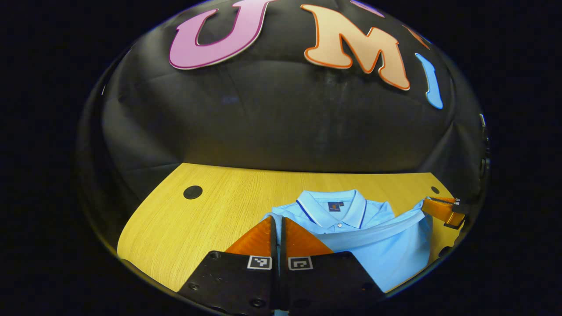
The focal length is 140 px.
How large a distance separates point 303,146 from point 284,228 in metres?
0.254

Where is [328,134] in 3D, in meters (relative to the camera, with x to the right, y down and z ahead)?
(0.114, -0.074, 0.321)

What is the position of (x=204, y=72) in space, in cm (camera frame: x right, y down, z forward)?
(-18.4, -24.2, 23.5)

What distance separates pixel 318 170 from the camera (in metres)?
0.374

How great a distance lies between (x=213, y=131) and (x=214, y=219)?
0.235 metres

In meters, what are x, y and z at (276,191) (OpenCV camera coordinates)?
(-0.010, 0.076, 0.309)

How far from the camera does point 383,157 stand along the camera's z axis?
34.7cm

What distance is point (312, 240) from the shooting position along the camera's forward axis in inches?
3.69

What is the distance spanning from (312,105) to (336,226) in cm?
29.1

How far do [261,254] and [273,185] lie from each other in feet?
0.824

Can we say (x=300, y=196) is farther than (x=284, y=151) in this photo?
No

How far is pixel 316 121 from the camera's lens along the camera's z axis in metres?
0.306

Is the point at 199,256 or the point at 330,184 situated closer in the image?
the point at 199,256

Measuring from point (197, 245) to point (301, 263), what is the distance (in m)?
0.200

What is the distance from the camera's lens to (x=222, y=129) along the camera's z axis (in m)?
0.319

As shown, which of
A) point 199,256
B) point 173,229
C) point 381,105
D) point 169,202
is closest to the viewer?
point 199,256

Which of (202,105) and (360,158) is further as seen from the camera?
(360,158)

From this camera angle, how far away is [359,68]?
22.4 cm

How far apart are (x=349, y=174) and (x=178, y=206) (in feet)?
1.474

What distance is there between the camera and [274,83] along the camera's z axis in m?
0.262

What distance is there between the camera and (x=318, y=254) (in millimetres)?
73

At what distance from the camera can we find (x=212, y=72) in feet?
0.778

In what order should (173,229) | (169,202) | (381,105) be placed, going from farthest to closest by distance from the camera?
(381,105), (169,202), (173,229)
